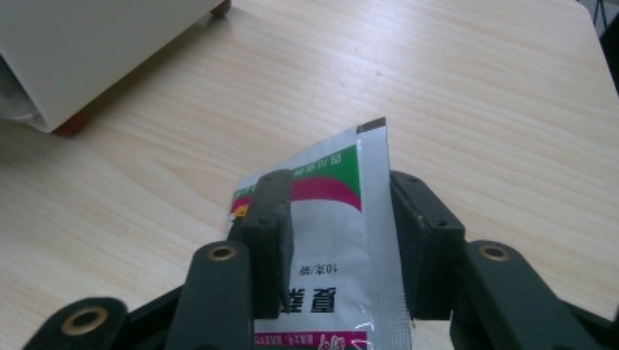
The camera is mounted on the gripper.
depth reading for point (153,111) (m): 0.164
point (300,304) depth value (m): 0.084
point (549,98) range from camera (m): 0.220
point (579,21) depth from viewpoint (m): 0.298
point (279,35) vs point (16,243) nearer: point (16,243)
camera range to point (178,190) (m): 0.140
point-to-point distance point (16,243)–point (153,111) (m): 0.077
